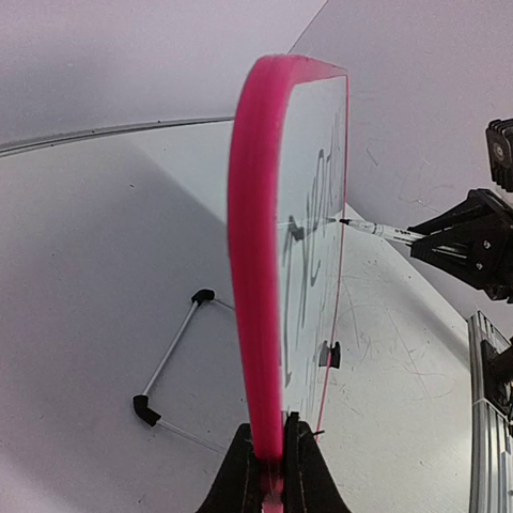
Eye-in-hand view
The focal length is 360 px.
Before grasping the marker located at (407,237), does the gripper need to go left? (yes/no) no
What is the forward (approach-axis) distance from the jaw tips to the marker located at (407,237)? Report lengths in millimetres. 189 millimetres
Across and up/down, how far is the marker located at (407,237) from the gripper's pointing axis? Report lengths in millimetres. 102 millimetres right, then 22 millimetres down
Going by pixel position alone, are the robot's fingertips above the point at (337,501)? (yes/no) yes
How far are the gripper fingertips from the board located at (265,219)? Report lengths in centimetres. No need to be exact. 7 centimetres
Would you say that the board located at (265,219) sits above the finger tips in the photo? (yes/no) yes
